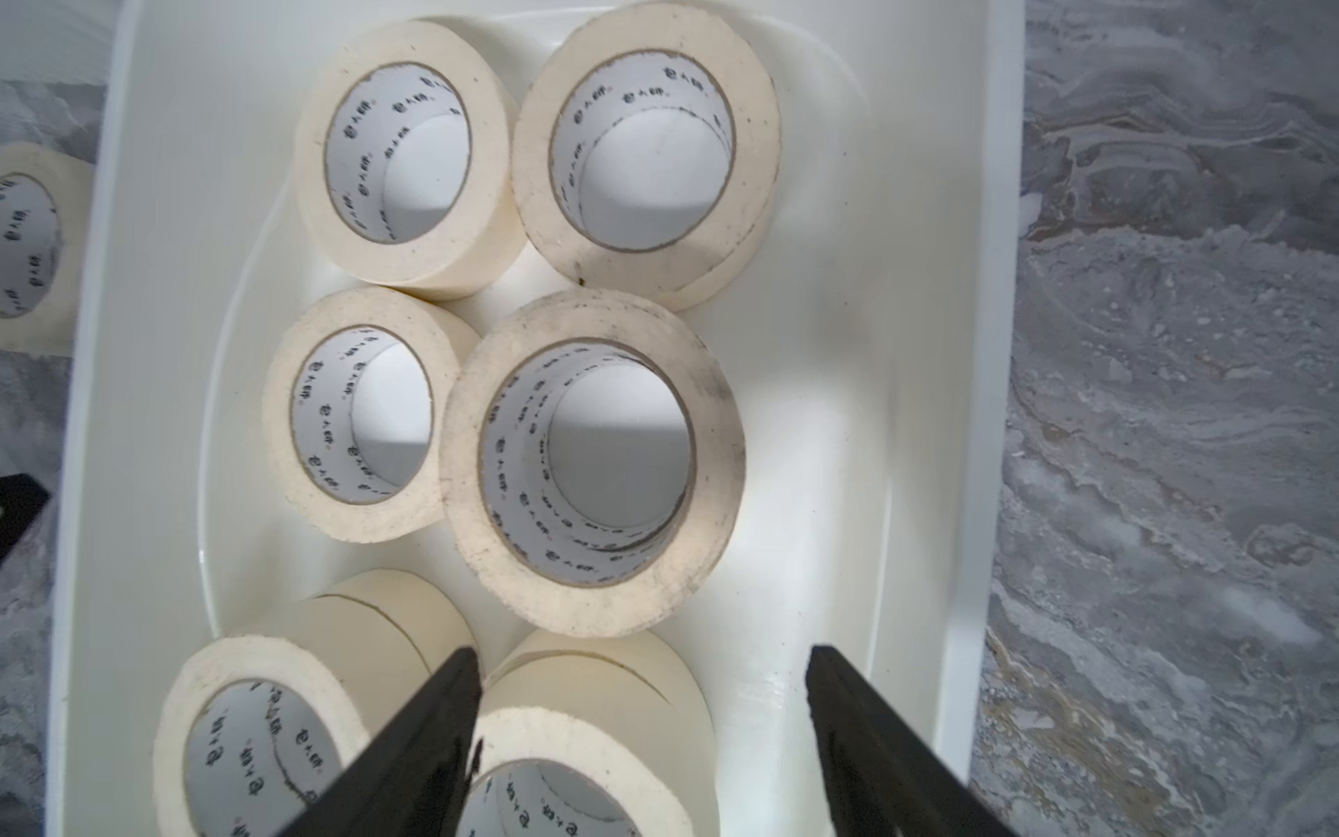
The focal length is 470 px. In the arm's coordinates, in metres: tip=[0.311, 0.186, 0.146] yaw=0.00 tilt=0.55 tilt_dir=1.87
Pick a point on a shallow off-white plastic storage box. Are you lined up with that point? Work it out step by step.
Shallow off-white plastic storage box: at (858, 329)
Where the gripper would land: (684, 584)
Error right in the picture: about 0.072 m
Error up in the picture: about 0.093 m
Picture right, in the arm's axes = (cos(yaw), sin(yaw)) = (cos(0.00), sin(0.00)) = (1.000, 0.000)
Picture up, in the arm's axes = (-sin(yaw), cos(yaw)) = (0.000, 1.000)
Move = error right * picture right + error up * picture up = 0.072 * (1.000, 0.000) + 0.093 * (0.000, 1.000) = (0.072, 0.093) m
Target = tip + move = (0.311, 0.186) + (0.072, 0.093) = (0.383, 0.279) m
Distance to move = sqrt(0.072^2 + 0.093^2) = 0.118 m
Lined up (within 0.02 m)? 0.118 >= 0.02, so no
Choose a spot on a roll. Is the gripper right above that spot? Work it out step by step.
Roll: at (374, 228)
Where the gripper would land: (684, 584)
Error right in the picture: about -0.172 m
Error up in the picture: about 0.149 m
Picture right, in the arm's axes = (cos(yaw), sin(yaw)) = (cos(0.00), sin(0.00)) = (1.000, 0.000)
Picture up, in the arm's axes = (-sin(yaw), cos(yaw)) = (0.000, 1.000)
Move = error right * picture right + error up * picture up = -0.172 * (1.000, 0.000) + 0.149 * (0.000, 1.000) = (-0.172, 0.149) m
Target = tip + move = (0.311, 0.186) + (-0.172, 0.149) = (0.139, 0.335) m
Distance to move = sqrt((-0.172)^2 + 0.149^2) = 0.228 m
Lined up (within 0.02 m)? 0.228 >= 0.02, so no
